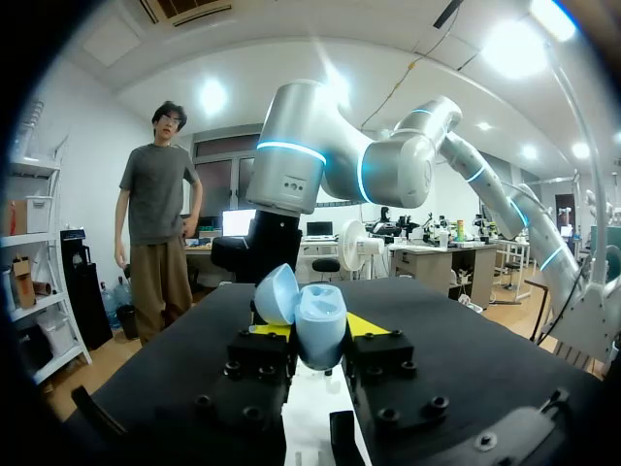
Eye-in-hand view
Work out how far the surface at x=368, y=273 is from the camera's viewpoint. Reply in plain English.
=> Close to 1.276 metres.
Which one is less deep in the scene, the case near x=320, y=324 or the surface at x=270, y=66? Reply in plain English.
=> The closer one is the case near x=320, y=324.
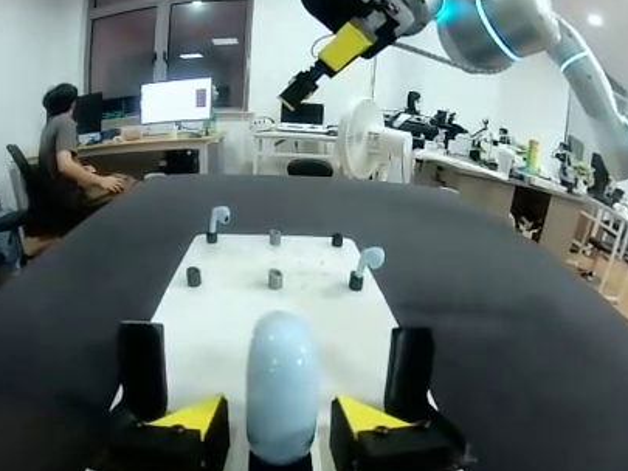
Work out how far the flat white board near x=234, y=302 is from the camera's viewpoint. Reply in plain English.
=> Close to 0.210 metres.
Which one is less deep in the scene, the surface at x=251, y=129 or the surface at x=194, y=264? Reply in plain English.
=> The closer one is the surface at x=194, y=264.
